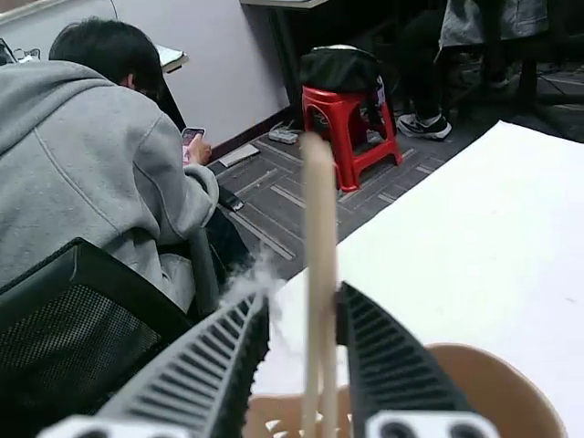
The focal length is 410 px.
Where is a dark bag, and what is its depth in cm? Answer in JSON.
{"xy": [335, 68], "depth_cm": 164.3}
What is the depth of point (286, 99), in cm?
239.4
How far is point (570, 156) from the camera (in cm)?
53.3
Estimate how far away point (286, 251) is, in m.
1.572
